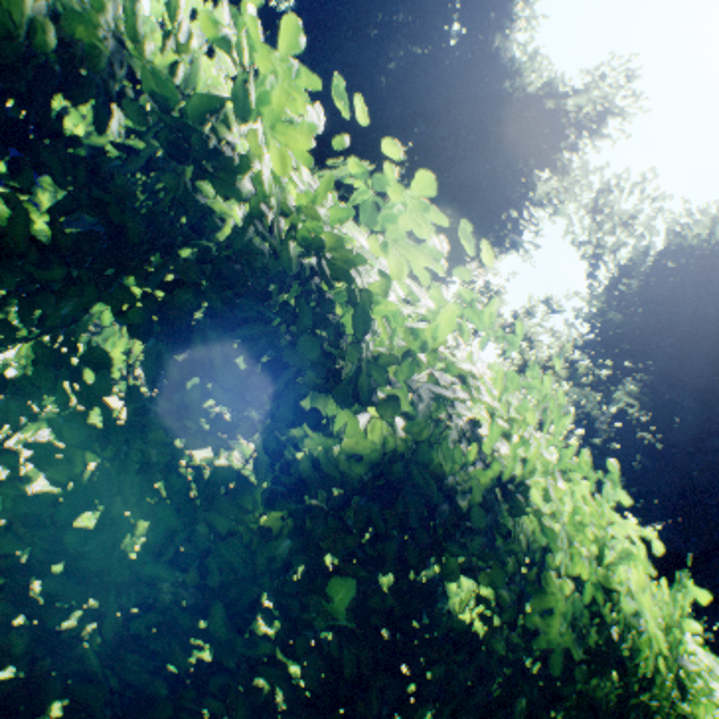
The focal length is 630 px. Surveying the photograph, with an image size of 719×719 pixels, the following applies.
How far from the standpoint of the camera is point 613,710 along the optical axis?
2928 mm

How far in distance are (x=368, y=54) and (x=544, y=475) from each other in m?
35.7

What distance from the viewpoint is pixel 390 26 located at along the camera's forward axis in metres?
32.2

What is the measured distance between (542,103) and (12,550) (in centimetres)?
3591

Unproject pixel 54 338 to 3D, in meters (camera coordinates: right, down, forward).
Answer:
(-0.59, -0.04, 1.20)

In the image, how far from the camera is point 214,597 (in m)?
1.56

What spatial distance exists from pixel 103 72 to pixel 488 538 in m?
1.34

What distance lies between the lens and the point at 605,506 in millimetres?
2975

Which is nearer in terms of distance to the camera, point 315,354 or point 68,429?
point 68,429

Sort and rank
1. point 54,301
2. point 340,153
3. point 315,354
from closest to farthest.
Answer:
point 54,301
point 315,354
point 340,153

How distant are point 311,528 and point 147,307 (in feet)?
2.46

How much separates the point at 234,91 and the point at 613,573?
84.3 inches

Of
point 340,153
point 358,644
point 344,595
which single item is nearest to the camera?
point 344,595

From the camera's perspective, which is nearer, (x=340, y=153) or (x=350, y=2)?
(x=350, y=2)

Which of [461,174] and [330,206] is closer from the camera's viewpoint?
[330,206]

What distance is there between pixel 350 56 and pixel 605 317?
66.5ft

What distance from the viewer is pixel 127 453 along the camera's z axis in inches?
46.5

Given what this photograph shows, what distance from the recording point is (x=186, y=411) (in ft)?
3.83

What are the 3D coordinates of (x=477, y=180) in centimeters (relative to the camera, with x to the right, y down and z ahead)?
(642, -994, 3436)

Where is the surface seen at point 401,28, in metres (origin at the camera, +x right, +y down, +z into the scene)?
(2.28, -18.10, 33.26)

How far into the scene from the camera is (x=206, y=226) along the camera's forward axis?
1.01 meters

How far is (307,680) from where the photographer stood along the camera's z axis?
1511 mm

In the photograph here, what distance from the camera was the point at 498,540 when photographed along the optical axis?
1841 mm
